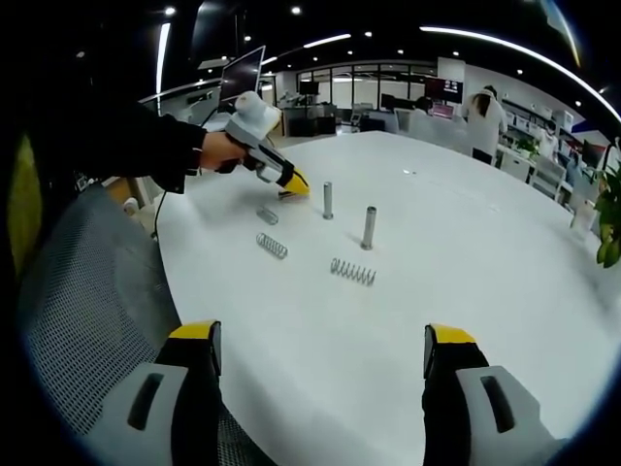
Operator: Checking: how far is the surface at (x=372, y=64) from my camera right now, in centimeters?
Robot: 408.9 cm.
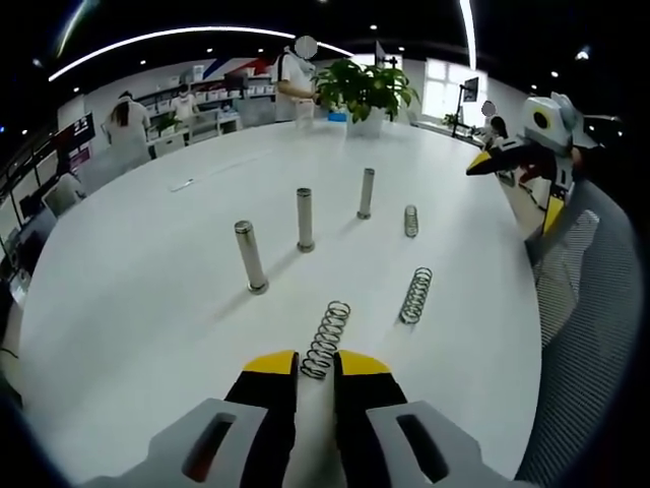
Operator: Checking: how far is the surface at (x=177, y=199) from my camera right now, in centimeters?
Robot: 30.3 cm.
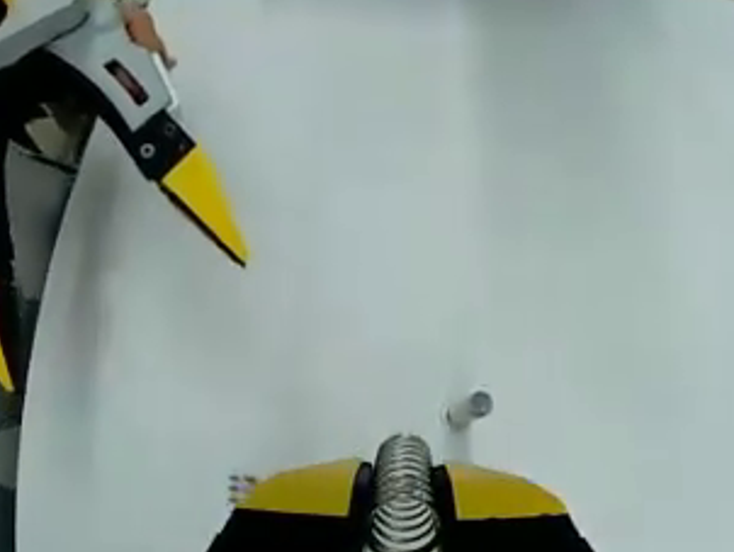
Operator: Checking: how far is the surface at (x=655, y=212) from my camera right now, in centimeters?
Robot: 30.5 cm.
